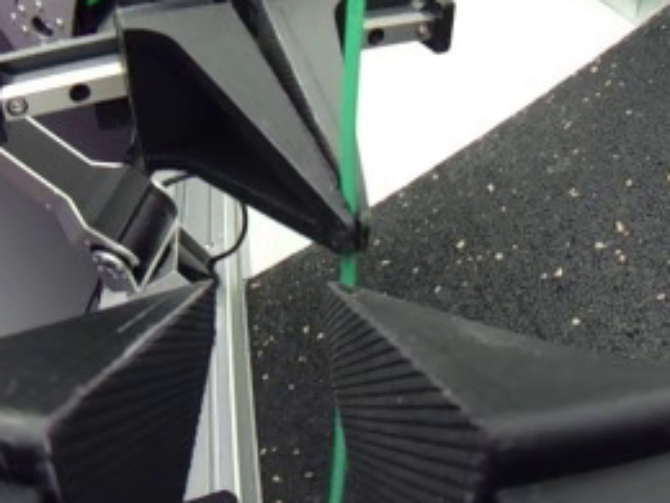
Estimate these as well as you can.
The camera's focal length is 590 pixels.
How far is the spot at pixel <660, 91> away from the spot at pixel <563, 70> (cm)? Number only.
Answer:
11.2
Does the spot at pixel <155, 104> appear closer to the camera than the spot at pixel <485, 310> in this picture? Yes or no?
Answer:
yes
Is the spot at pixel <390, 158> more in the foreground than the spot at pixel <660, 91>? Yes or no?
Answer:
no
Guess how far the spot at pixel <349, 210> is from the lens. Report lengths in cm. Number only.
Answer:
12.1
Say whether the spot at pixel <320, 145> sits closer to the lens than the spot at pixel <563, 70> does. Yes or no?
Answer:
yes
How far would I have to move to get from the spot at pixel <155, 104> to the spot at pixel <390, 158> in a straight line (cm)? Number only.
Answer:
41.2
